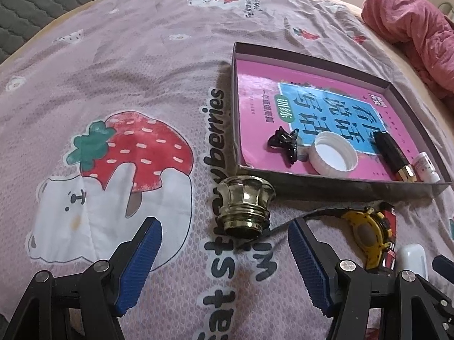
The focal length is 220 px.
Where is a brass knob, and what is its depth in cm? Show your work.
Position in the image: (247, 204)
Opposite edges: (245, 175), (245, 238)
Size in the image = 238 - 175 = 63 px
Actual size ~ 4.4 cm
Distance = focal length * actual size / size in the image = 220 * 4.4 / 63 = 15.4 cm
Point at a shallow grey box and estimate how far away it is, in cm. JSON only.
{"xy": [339, 186], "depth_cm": 17.0}
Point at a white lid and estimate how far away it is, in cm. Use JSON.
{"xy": [333, 157], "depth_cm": 20.3}
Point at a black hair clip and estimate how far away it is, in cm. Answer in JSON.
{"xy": [283, 140], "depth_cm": 19.9}
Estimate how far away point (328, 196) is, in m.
0.183
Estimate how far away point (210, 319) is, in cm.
12.1
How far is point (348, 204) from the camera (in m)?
0.190
